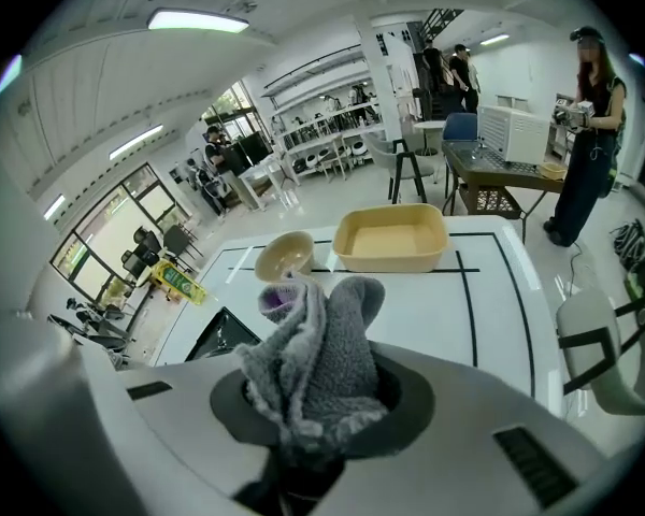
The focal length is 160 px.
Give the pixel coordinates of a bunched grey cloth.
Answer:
(313,339)

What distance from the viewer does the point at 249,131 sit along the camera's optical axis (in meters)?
3.976

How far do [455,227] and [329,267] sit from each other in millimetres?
233

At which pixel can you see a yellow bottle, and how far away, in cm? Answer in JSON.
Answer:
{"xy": [181, 282], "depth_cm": 31.3}

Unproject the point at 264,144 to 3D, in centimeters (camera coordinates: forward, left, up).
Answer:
(223.4, 93.1, 183.3)

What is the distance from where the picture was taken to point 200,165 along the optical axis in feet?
12.216

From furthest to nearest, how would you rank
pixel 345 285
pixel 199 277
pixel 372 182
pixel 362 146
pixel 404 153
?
1. pixel 362 146
2. pixel 372 182
3. pixel 404 153
4. pixel 199 277
5. pixel 345 285

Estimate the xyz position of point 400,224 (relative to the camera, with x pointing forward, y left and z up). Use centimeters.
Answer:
(26.9, -13.8, 6.0)

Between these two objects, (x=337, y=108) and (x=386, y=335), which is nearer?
(x=386, y=335)

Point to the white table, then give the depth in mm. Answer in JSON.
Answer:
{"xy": [450, 301], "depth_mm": 168}

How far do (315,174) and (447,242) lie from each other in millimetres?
3471

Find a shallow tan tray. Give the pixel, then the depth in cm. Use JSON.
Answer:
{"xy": [390, 238], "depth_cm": 26.6}

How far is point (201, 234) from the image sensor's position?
3602 millimetres

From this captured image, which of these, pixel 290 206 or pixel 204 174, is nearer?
pixel 290 206

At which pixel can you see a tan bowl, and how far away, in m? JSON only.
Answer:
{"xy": [285, 255], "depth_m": 0.321}

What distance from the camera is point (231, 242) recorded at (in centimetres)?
51.4

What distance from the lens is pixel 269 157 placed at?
7.527 ft

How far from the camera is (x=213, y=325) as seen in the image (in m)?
0.176

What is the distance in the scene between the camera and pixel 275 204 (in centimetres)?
284.1

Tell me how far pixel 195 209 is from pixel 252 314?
5.315 metres

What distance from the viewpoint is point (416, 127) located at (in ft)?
4.502

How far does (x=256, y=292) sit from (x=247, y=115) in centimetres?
594.4
